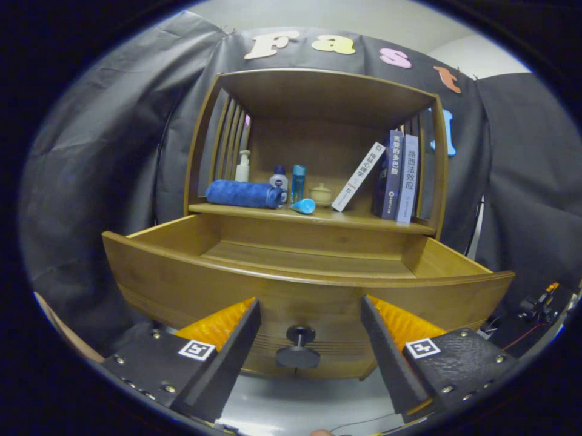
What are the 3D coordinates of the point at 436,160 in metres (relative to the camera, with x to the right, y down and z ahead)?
(0.316, -0.153, 0.338)

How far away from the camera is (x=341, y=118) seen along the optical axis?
1.917 ft

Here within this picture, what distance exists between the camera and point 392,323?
0.09 m

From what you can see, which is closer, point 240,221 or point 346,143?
point 240,221

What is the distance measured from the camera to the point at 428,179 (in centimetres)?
65.1

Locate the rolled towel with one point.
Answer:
(243, 194)

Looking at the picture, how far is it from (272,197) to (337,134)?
40.9 centimetres

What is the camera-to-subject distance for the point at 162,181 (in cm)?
65.1

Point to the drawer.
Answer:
(309, 284)

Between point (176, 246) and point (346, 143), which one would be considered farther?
point (346, 143)

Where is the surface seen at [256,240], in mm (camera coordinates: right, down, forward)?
(-84, 63, 477)

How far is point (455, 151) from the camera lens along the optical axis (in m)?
0.62

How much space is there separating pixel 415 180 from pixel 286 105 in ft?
1.49

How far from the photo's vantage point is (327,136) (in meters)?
0.64

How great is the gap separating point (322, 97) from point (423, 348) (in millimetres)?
603

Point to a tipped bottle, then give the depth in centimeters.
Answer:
(304, 206), 38.5 centimeters

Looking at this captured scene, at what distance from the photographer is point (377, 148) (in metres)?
0.47

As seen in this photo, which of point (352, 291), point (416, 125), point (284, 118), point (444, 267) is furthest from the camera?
point (284, 118)

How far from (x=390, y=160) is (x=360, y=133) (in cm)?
27.6

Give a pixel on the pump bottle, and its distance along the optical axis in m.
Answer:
[243, 166], 0.589 m

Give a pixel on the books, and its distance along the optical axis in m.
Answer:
(397, 175), 0.423 m

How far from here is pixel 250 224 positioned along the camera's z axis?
470 millimetres
